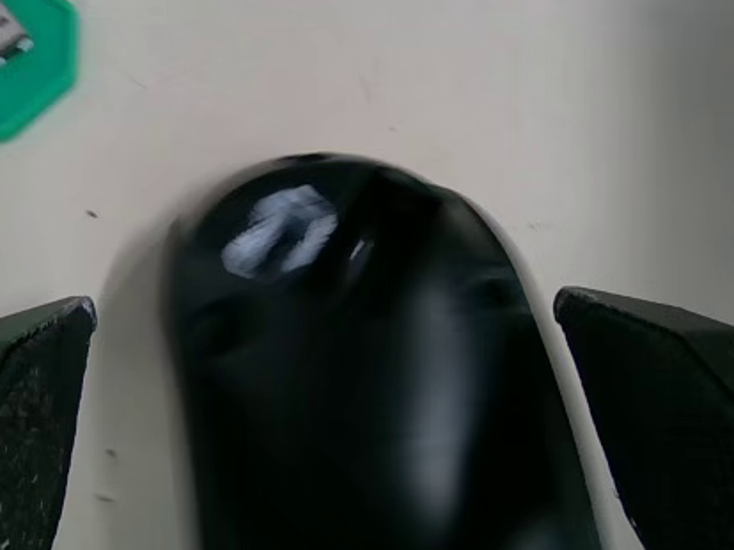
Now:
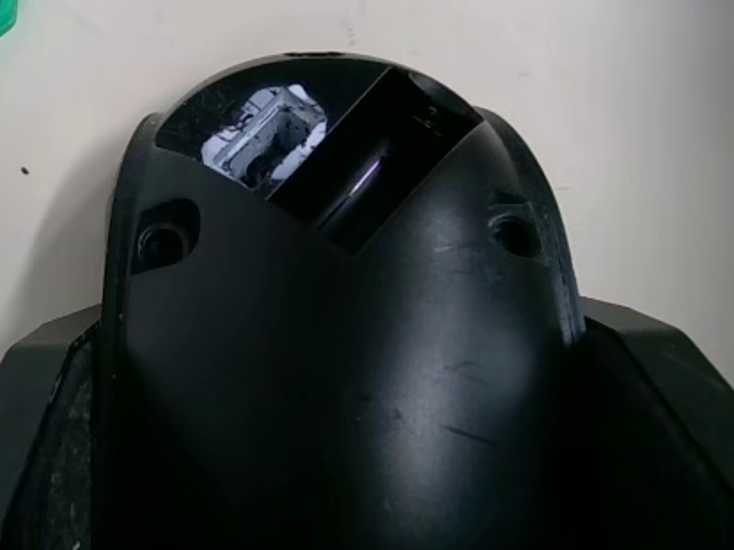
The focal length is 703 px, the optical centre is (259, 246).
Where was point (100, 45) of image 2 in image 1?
[152, 102]
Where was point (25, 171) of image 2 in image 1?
[93, 214]
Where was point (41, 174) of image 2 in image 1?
[108, 219]
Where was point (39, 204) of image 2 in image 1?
[108, 244]
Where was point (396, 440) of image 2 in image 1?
[414, 437]
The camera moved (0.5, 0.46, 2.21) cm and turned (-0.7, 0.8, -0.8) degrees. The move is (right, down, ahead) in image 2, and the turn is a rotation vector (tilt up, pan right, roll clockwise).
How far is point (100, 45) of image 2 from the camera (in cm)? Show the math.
In image 1: (152, 102)
Lens distortion: small
Corrected for the turn = (152, 102) rotated by (0.7, -0.8, 0.8) degrees = (144, 91)
Parallax in y = 91 − 45 = 46 px
Pixels from centre = 91 − 246 = -155 px
Depth = (focal length × move down − pixels from centre × move ahead) ÷ parallax = (703 × 0.46 − (-155) × 2.21) ÷ 46 = (323.38 − (-342.55)) ÷ 46 = 665.93 ÷ 46 = 14.5 cm
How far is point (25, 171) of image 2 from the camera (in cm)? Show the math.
In image 1: (93, 214)
Lens distortion: small
Corrected for the turn = (93, 214) rotated by (0.7, -0.8, 0.8) degrees = (83, 203)
Parallax in x = 83 − 25 = 58 px
Pixels from centre = 83 − 259 = -176 px
Depth = (focal length × move right − pixels from centre × move ahead) ÷ parallax = (703 × 0.5 − (-176) × 2.21) ÷ 58 = (351.5 − (-388.96)) ÷ 58 = 740.46 ÷ 58 = 12.8 cm
